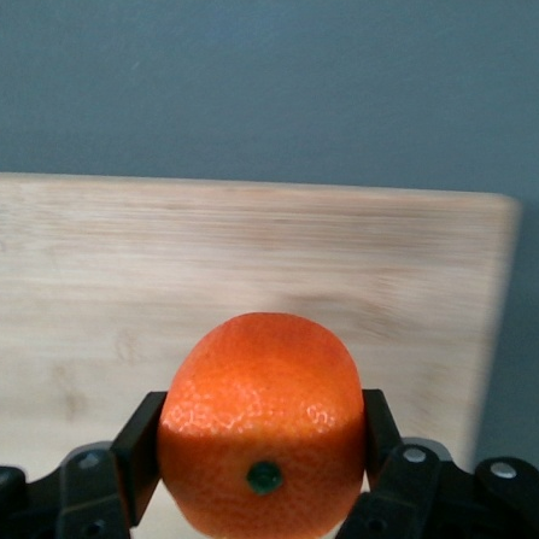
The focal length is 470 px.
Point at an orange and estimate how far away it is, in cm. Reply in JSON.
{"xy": [261, 429], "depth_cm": 11.9}
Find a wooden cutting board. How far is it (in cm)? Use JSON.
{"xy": [63, 292], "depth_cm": 22.3}
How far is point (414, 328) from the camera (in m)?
0.227
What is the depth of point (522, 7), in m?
0.196
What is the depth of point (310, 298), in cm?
22.2
